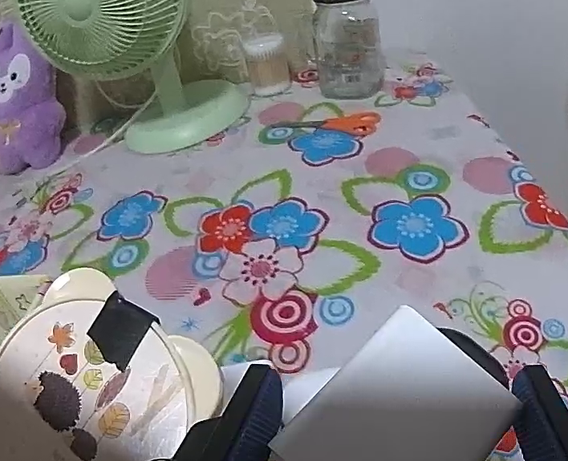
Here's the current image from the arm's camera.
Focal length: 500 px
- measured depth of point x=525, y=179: 16.4 inches
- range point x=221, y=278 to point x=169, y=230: 3.9 inches
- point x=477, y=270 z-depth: 13.6 inches
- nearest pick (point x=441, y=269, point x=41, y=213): Point x=441, y=269
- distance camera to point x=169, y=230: 18.4 inches
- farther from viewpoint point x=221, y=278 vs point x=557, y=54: Point x=557, y=54
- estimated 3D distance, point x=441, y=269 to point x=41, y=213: 18.5 inches
